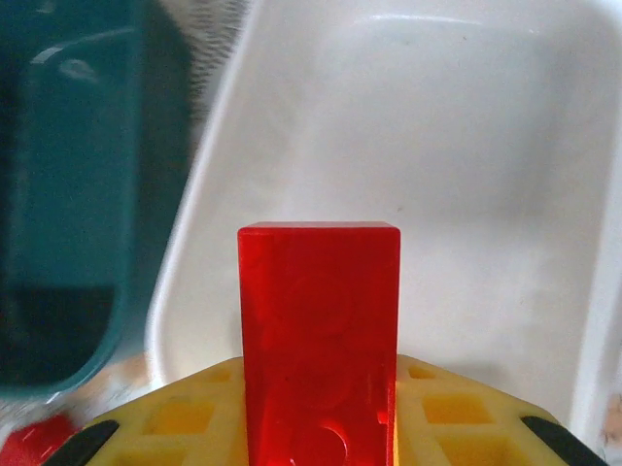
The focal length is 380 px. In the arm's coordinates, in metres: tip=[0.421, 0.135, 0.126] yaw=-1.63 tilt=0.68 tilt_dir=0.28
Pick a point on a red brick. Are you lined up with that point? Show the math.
Red brick: pixel (319, 340)
Spot straight below the gripper: (318, 377)
Error right in the image ~ 0.005 m
Error up in the image ~ 0.011 m
Image right, in the arm's axes = (cos(yaw), sin(yaw)) = (cos(-1.63), sin(-1.63)) = (-0.059, -0.998)
Image up, in the arm's axes = (-sin(yaw), cos(yaw)) = (0.998, -0.059)
Move = error right * image right + error up * image up = 0.005 * (-0.059, -0.998) + 0.011 * (0.998, -0.059) = (0.011, -0.006) m
Goal = tip + move = (0.421, 0.135) + (0.011, -0.006) = (0.432, 0.129) m
Distance to move = sqrt(0.011**2 + (-0.006)**2) = 0.013 m
Lined up (within 0.02 m)? 0.013 < 0.02, so yes
